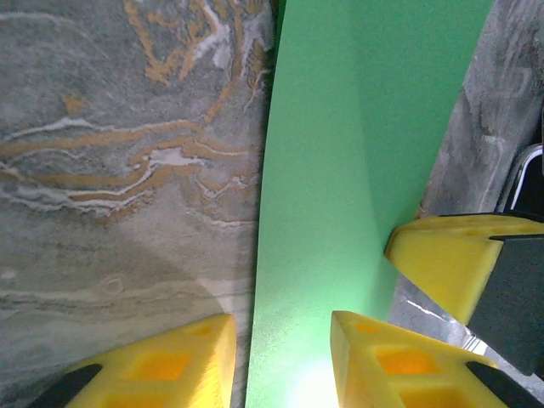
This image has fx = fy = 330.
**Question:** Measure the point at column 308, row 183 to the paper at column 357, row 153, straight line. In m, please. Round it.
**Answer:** Looks like 0.02 m.

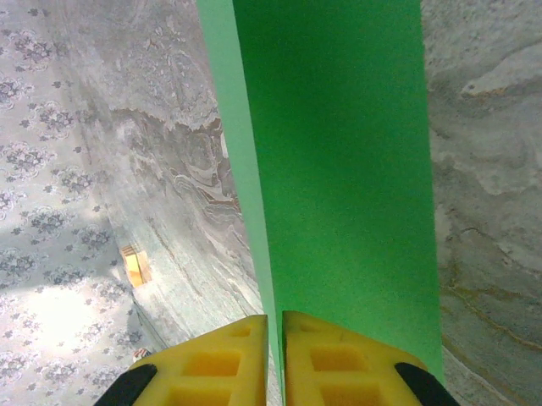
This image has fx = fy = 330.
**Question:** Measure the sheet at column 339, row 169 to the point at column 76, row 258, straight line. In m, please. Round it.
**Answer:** Looks like 0.66 m.

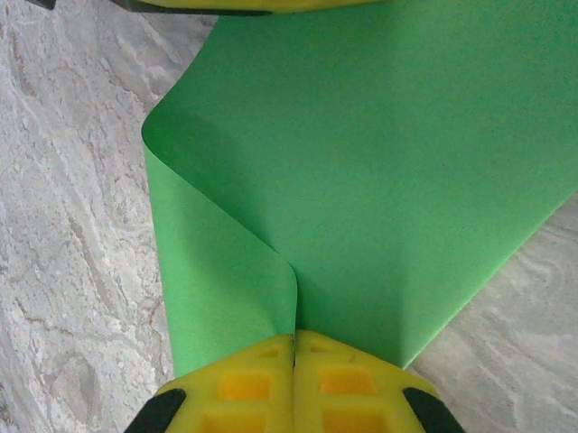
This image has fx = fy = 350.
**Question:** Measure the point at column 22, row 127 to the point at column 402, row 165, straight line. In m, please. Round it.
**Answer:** Looks like 0.17 m.

